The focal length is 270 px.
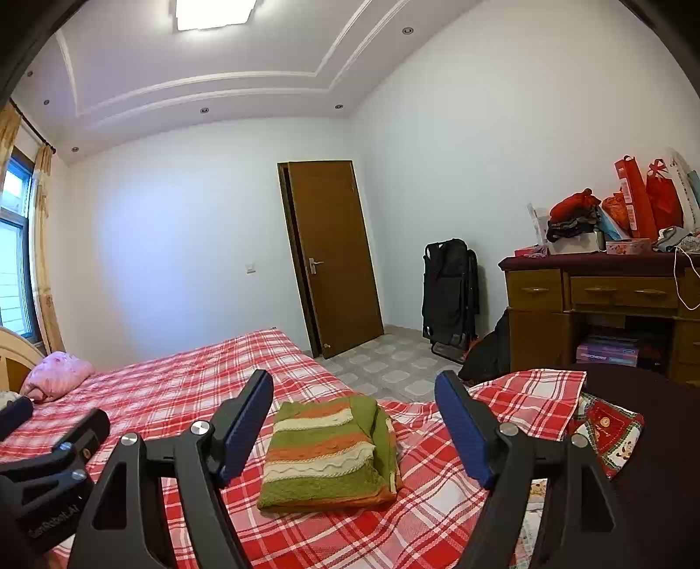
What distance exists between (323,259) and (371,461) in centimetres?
246.3

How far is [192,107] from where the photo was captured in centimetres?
176.8

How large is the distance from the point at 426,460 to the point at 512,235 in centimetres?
162.6

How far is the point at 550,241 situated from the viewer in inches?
39.33

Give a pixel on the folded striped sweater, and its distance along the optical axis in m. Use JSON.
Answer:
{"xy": [329, 450], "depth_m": 0.382}

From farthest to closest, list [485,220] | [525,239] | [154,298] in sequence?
1. [154,298]
2. [485,220]
3. [525,239]

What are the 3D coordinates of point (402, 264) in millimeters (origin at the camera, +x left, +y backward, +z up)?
(-499, -2644, 363)

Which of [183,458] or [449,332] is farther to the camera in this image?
[449,332]

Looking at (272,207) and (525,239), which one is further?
(272,207)

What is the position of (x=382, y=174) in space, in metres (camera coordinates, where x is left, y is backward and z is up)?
(-0.306, -2.530, 1.288)

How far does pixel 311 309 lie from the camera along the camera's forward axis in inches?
107.00

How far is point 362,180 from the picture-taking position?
284.1cm

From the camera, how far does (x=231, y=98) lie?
188.8 cm

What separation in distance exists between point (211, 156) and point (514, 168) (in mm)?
2662

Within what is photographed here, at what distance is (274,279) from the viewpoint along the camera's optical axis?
259.5 cm

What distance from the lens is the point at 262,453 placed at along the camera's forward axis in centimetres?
43.7

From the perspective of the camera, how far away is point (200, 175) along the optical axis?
2133mm

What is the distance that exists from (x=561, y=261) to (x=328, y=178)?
244.8 centimetres
